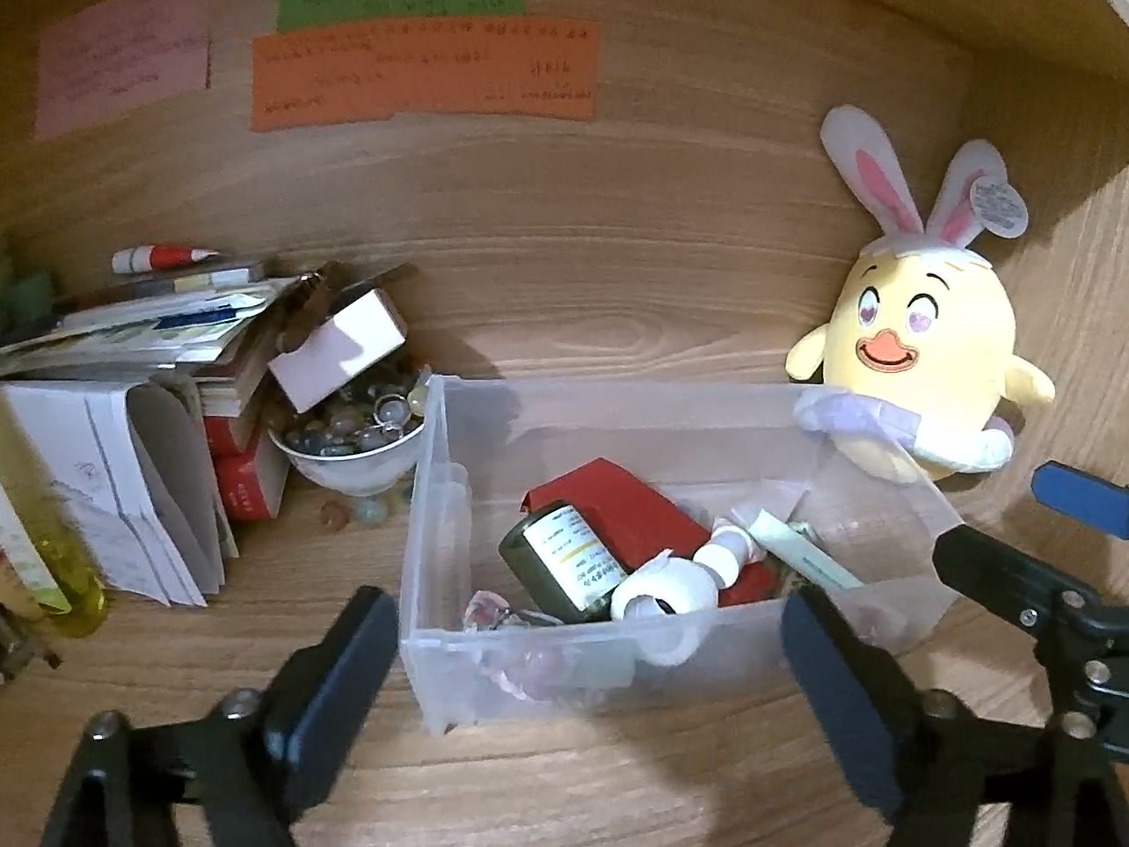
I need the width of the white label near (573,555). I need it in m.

0.025

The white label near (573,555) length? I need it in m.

0.041

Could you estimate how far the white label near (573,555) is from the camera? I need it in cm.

22.3

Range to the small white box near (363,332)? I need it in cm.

26.0

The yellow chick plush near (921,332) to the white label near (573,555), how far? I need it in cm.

26.2

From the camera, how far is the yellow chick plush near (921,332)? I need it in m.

0.297

